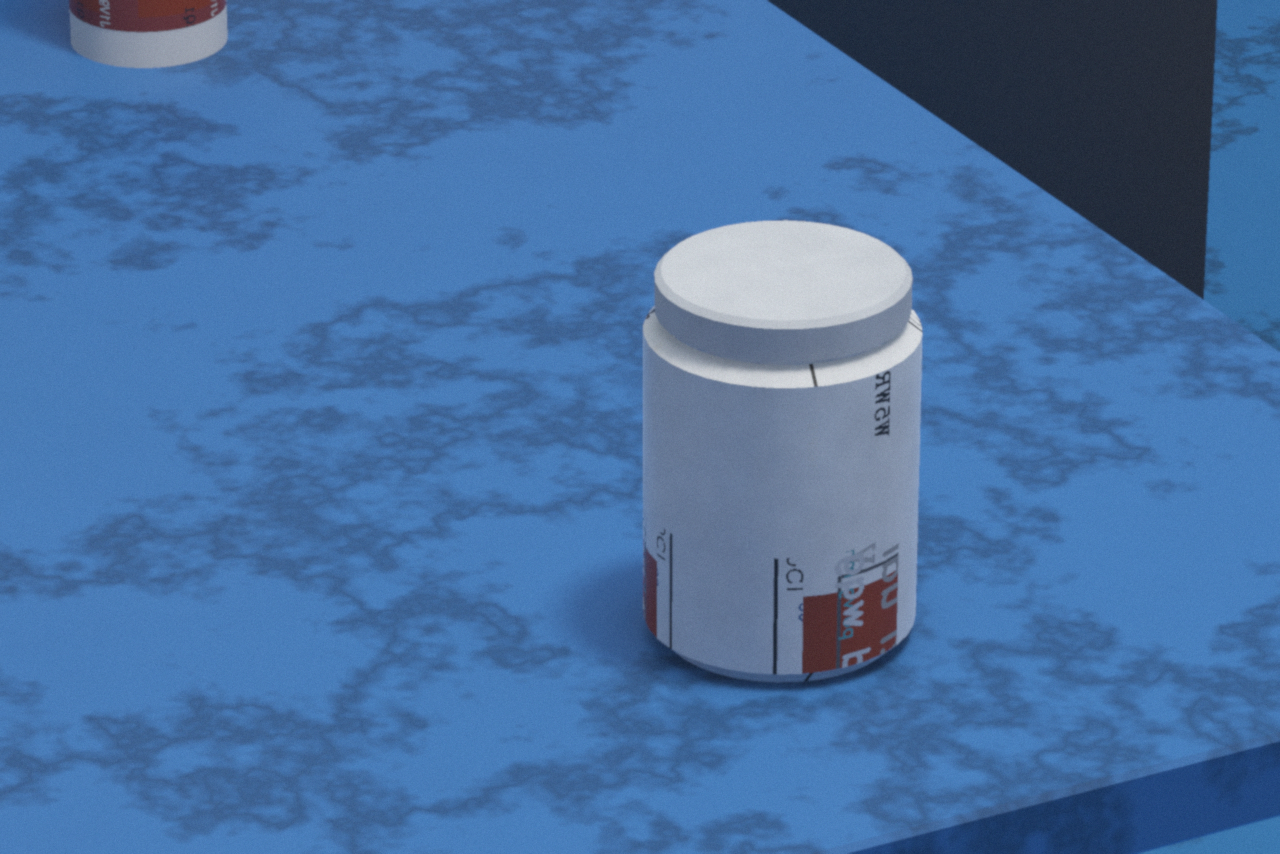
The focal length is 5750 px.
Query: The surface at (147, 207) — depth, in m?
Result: Around 2.13 m.
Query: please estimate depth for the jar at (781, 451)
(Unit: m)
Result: The camera is 1.75 m from the jar at (781, 451).
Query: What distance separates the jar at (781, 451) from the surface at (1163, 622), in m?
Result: Looks like 0.16 m.
